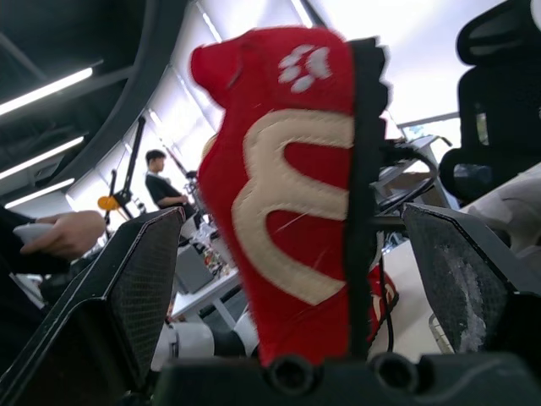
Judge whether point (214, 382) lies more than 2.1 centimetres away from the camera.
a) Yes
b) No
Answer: a) Yes
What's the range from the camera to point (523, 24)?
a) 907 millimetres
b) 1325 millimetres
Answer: a) 907 millimetres
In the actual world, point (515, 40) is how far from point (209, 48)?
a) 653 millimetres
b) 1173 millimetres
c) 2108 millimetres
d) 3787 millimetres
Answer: b) 1173 millimetres
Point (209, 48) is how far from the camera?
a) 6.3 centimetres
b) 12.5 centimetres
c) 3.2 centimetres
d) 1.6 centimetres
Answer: b) 12.5 centimetres
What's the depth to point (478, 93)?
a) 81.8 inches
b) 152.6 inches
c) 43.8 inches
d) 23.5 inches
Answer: c) 43.8 inches
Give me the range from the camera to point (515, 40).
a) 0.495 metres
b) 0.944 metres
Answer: b) 0.944 metres
